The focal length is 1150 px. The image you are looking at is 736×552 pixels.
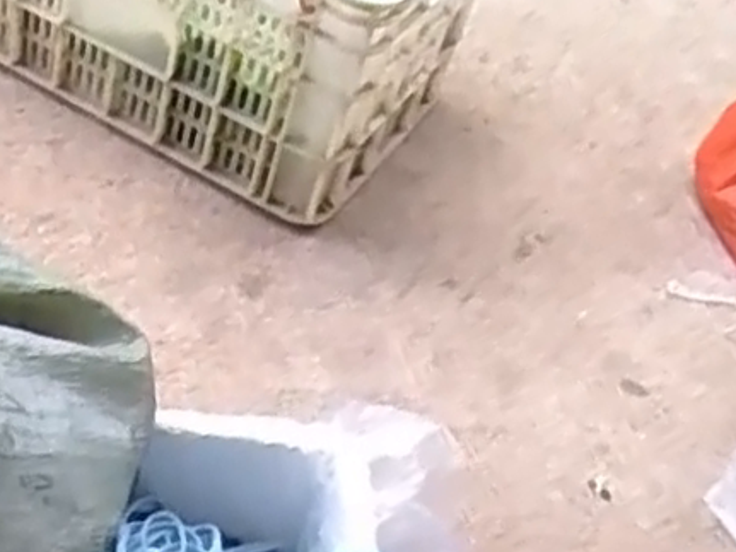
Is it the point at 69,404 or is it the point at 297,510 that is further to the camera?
the point at 297,510

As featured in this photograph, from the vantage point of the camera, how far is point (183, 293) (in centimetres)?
119.5

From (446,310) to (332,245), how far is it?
0.474ft

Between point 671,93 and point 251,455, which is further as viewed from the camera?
point 671,93

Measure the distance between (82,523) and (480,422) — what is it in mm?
496

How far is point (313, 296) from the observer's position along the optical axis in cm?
123.4

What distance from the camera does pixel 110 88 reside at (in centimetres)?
129.9

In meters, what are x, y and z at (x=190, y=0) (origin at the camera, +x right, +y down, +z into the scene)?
(-0.184, -0.286, 1.172)

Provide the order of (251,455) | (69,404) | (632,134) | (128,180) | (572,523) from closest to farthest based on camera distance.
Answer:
(69,404) < (251,455) < (572,523) < (128,180) < (632,134)

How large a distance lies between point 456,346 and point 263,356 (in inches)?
8.34

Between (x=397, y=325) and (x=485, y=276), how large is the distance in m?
0.134

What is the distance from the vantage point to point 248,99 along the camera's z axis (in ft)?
4.019

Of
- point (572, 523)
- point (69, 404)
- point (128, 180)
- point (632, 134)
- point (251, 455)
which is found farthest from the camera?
point (632, 134)

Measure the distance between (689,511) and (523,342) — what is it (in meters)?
0.235

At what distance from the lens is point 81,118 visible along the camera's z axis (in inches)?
52.83

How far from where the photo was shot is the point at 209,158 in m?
1.294

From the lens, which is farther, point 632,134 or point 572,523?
point 632,134

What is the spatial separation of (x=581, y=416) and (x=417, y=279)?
8.79 inches

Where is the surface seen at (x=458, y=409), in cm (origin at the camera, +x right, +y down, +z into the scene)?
(8.8, 13.3, 117.5)

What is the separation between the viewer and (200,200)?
127.8cm

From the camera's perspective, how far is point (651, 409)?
48.58 inches

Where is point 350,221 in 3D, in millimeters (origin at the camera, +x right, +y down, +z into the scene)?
(-21, -62, 1305)

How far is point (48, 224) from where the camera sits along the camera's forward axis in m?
1.210
